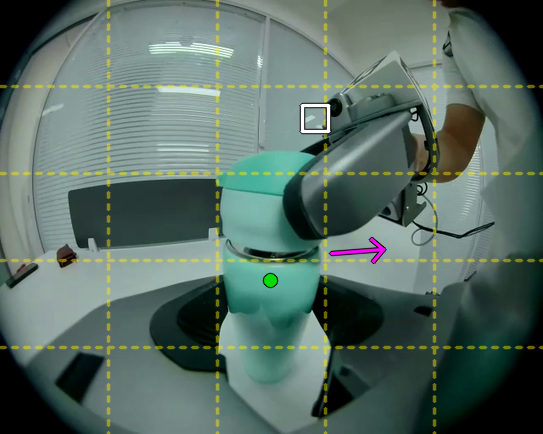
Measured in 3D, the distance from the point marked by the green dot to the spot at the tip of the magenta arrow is 62.6 cm.
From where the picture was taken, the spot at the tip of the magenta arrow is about 43.2 cm away.
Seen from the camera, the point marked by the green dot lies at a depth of 4.4 cm.
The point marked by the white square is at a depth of 61.6 cm.
